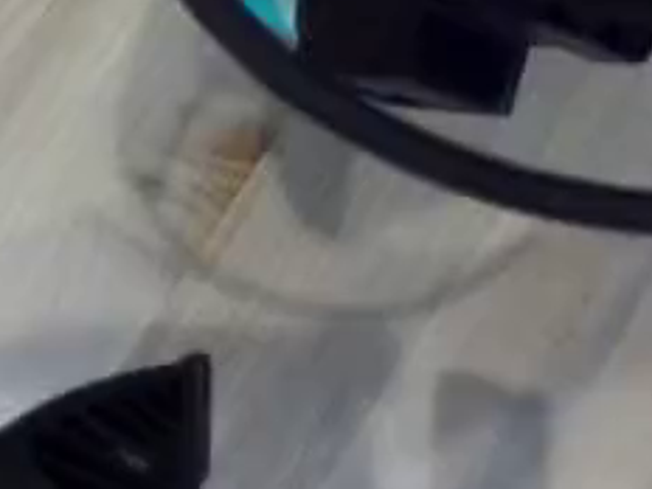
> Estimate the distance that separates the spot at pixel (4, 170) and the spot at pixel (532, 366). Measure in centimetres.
about 22.3 centimetres
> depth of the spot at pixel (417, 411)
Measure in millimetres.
about 403 millimetres
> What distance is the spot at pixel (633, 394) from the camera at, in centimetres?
about 41.5 centimetres
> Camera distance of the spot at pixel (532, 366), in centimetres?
about 41.2 centimetres
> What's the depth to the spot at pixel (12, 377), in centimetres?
about 38.4 centimetres
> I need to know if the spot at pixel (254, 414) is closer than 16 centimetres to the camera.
no
